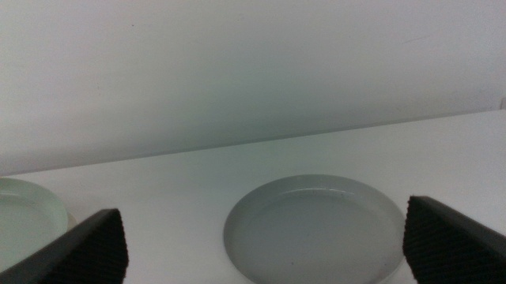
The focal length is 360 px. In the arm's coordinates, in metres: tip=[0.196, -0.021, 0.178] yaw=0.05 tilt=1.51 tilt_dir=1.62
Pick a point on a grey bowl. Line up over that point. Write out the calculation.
Grey bowl: at (317, 229)
Going straight down, the gripper lands: below the picture
Error right in the picture ≈ 0.051 m
Error up in the picture ≈ 0.235 m
Picture right, in the arm's axes = (cos(yaw), sin(yaw)) = (cos(0.05), sin(0.05)) = (0.999, 0.050)
Picture up, in the arm's axes = (-sin(yaw), cos(yaw)) = (-0.050, 0.999)
Move = error right * picture right + error up * picture up = 0.051 * (0.999, 0.050) + 0.235 * (-0.050, 0.999) = (0.039, 0.237) m
New position = tip + move = (0.196, -0.021) + (0.039, 0.237) = (0.235, 0.216) m
Length of the move = sqrt(0.039^2 + 0.237^2) = 0.240 m
Lined up to begin with (within 0.02 m)? 0.240 >= 0.02, so no
